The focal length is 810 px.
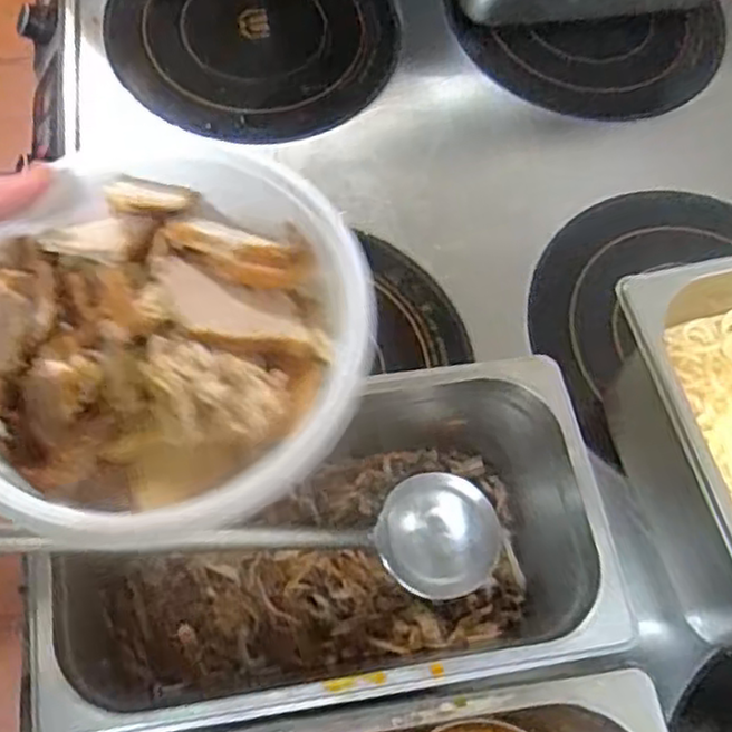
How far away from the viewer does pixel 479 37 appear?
82.0 centimetres

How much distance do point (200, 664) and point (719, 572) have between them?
355 millimetres

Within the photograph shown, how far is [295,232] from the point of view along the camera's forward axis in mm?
338

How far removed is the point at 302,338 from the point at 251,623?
282mm

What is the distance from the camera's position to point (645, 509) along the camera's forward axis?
2.065 feet

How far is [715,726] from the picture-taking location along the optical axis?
600 mm

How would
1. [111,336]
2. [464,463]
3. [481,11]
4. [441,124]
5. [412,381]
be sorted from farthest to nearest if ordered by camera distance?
1. [441,124]
2. [481,11]
3. [464,463]
4. [412,381]
5. [111,336]

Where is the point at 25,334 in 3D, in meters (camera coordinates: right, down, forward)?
(-0.128, -0.012, 0.295)

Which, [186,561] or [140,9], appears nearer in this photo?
[186,561]

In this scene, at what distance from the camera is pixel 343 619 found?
551 mm

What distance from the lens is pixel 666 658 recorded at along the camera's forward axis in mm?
650

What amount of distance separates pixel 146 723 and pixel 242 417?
0.213m

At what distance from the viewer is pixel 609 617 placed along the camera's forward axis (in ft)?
1.492

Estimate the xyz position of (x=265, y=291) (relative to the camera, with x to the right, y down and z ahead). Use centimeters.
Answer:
(-4.1, -3.0, 32.5)

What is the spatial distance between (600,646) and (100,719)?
0.262m

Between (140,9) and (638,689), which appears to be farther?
(140,9)

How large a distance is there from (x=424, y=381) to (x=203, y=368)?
224mm

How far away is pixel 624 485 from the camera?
641mm

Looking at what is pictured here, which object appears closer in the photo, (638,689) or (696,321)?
(638,689)

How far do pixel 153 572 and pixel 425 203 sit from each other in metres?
0.376

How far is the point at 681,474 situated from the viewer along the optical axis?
603 millimetres

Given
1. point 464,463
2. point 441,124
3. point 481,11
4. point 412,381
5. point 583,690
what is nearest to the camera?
point 583,690

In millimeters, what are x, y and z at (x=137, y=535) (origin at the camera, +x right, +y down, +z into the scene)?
(-76, 56, 266)
